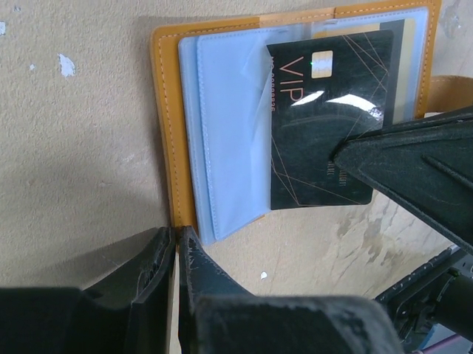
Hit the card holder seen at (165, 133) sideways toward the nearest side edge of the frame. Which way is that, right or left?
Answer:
left
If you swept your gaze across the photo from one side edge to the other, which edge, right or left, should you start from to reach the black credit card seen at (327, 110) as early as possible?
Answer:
right
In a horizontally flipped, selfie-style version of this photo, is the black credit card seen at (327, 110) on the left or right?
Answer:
left
